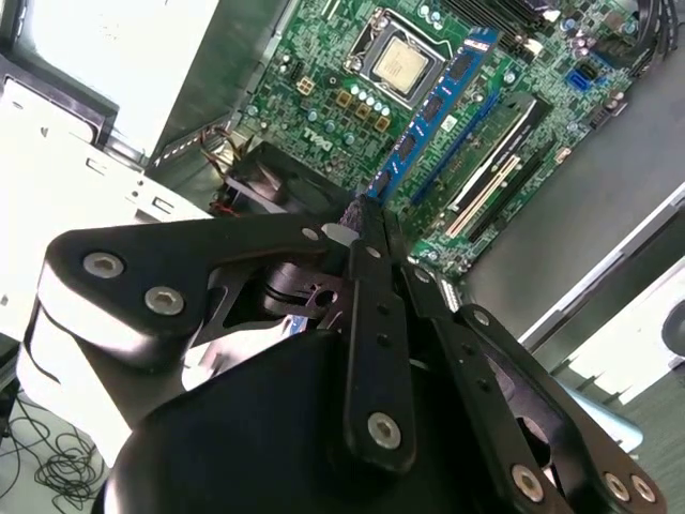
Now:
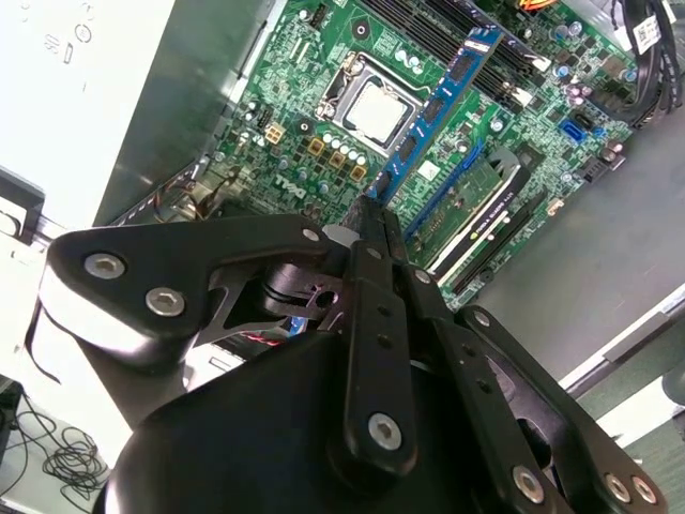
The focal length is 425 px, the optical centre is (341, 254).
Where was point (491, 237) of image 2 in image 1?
[505, 184]
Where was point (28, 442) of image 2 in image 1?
[20, 450]
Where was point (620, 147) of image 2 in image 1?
[621, 95]
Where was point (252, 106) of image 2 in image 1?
[286, 59]
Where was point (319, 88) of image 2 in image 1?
[347, 43]
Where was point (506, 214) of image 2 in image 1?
[519, 161]
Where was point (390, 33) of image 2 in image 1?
out of view
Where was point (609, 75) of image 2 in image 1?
[610, 29]
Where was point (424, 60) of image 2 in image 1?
[444, 16]
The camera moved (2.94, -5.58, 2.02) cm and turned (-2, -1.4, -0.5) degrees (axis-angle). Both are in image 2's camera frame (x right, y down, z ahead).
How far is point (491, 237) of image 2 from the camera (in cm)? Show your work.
In image 1: (505, 184)
Lens distortion: small
Corrected for the turn = (505, 184) rotated by (2, 1.4, 0.5) degrees = (519, 169)
Shift in y = 169 - 237 = -68 px
Pixels from centre = 169 - 254 = -85 px
Depth = (focal length × move down - pixels from centre × move ahead) / shift = (425 × (-5.58) - (-85) × 2.02) / (-68) = (-2371.5 - (-171.7)) / (-68) = -2199.8 / (-68) = 32.4 cm
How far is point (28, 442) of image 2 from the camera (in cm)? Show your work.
In image 1: (20, 450)
Lens distortion: small
Corrected for the turn = (20, 450) rotated by (2, 1.4, 0.5) degrees = (39, 426)
Shift in y = 426 - 442 = -16 px
Pixels from centre = 426 - 254 = 172 px
Depth = (focal length × move down - pixels from centre × move ahead) / shift = (425 × (-5.58) - 172 × 2.02) / (-16) = (-2371.5 - 347.44) / (-16) = -2718.94 / (-16) = 169.9 cm
